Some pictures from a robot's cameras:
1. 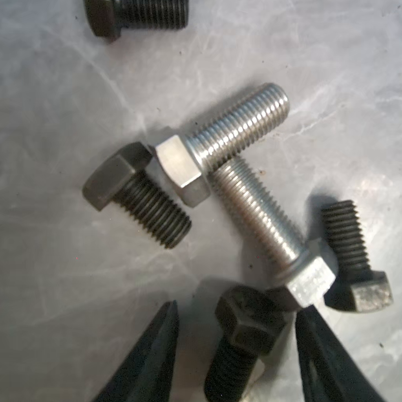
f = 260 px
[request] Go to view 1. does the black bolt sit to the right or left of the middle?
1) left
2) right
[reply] 1) left
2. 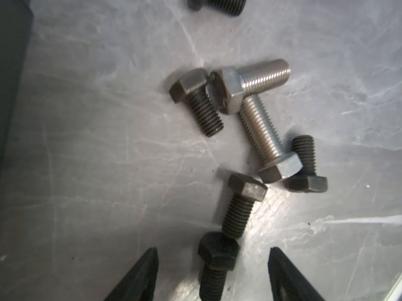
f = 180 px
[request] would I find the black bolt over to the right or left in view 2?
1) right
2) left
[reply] 1) right
